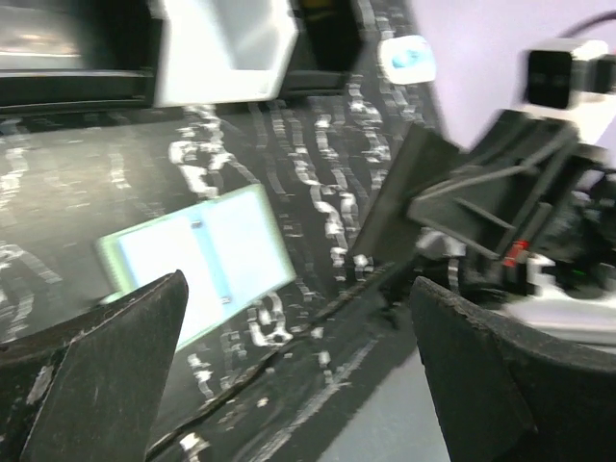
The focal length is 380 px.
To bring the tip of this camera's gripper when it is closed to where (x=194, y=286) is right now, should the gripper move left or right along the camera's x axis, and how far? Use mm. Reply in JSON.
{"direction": "left", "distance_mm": 87}

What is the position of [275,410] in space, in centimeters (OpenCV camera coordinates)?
(-2.5, 17.2, 36.5)

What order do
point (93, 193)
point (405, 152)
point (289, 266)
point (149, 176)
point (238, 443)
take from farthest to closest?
point (289, 266)
point (238, 443)
point (149, 176)
point (93, 193)
point (405, 152)

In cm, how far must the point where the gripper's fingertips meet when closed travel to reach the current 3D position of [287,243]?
24.7

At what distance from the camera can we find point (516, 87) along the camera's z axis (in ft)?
2.061

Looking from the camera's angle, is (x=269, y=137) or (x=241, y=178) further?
(x=269, y=137)

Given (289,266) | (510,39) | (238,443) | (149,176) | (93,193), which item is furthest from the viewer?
(510,39)

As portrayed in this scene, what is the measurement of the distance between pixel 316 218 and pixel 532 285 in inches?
10.56

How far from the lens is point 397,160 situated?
0.214 metres

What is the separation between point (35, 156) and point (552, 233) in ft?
1.234

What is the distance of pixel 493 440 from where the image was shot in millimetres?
83

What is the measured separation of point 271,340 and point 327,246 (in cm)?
12.7

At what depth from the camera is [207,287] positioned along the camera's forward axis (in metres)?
0.323

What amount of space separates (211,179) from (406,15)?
1.664 ft

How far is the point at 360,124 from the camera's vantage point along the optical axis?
0.510m

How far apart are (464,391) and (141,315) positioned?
9.1 centimetres

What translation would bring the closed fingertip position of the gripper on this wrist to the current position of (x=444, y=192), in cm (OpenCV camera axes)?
(8.9, -4.4, 8.1)

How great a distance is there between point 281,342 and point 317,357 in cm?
5.7

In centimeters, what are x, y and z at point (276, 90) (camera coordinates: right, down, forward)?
(-2.4, -13.9, 36.9)

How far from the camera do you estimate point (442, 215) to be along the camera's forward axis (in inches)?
9.32

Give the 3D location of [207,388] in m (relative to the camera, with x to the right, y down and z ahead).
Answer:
(-0.079, 0.131, 0.318)

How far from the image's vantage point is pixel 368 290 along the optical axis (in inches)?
18.91

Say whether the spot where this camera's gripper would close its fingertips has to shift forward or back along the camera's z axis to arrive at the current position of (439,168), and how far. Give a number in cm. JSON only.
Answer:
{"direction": "forward", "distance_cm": 8.3}

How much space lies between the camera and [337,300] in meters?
0.439

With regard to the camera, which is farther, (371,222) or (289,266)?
(289,266)

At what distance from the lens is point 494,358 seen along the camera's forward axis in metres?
0.083

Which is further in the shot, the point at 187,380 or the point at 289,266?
the point at 289,266
